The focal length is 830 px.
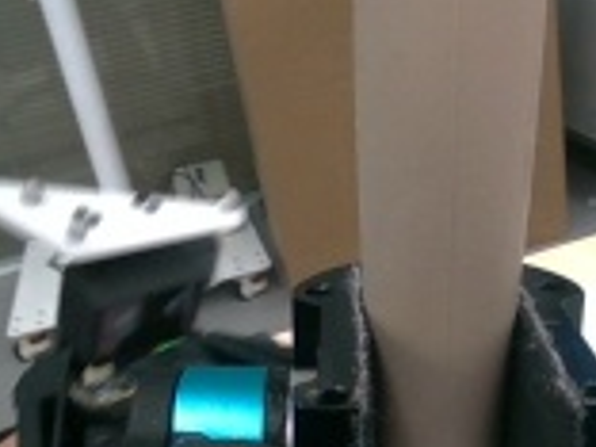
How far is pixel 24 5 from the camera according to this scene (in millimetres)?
2134

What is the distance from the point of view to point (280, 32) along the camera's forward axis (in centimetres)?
179.0

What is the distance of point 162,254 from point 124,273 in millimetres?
14

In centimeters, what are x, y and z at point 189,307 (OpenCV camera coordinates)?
(-3.7, 3.0, 28.8)

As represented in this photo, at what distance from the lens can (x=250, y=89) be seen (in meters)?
1.827

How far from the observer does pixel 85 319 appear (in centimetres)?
26.2

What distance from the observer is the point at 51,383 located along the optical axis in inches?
10.31

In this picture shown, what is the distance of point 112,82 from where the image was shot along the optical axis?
225.5 centimetres

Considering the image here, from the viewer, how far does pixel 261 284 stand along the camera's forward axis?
2017 mm

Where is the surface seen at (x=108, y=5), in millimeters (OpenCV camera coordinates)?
(-473, -544, 2188)

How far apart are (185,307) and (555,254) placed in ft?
1.505

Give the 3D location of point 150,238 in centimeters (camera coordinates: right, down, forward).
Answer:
(-4.7, 0.6, 27.2)

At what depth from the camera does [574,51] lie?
224.8cm

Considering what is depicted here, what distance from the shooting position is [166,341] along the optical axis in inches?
11.42
